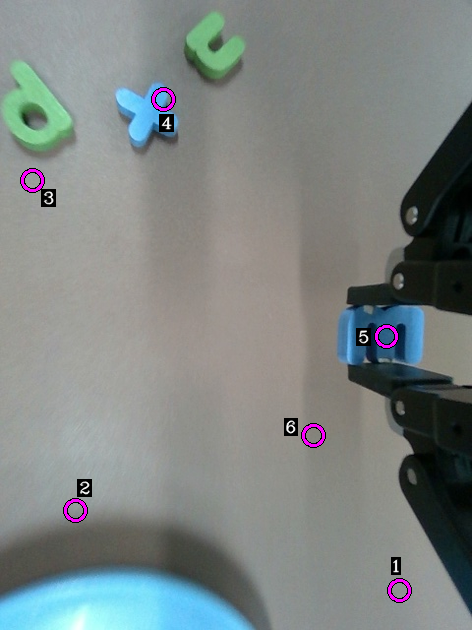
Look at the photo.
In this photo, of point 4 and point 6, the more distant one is point 6.
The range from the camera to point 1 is 23.6cm.
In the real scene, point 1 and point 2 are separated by 20.3cm, point to point.
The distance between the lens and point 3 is 17.1cm.
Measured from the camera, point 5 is 15.1cm away.
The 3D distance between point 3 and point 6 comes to 19.2cm.
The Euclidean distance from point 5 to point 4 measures 14.8cm.
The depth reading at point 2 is 17.9cm.
